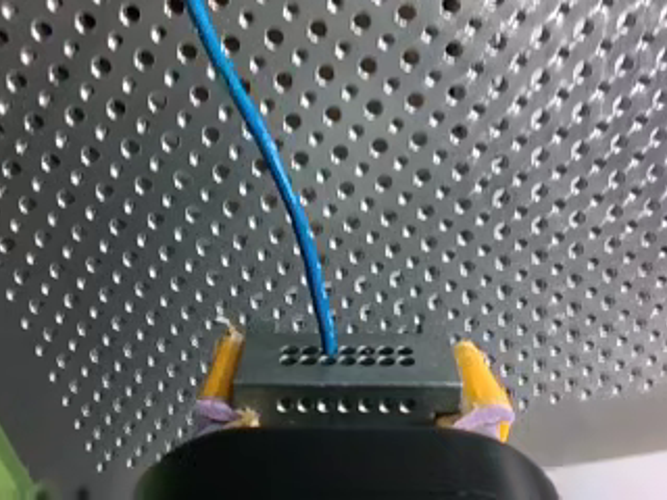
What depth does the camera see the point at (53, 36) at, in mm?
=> 277 mm
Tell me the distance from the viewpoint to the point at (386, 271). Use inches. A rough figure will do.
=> 14 in
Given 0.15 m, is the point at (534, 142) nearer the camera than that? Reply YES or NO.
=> NO
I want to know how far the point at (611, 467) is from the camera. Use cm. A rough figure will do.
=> 43 cm
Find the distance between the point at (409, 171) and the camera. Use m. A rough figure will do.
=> 0.32 m
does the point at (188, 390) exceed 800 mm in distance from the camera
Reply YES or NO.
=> NO
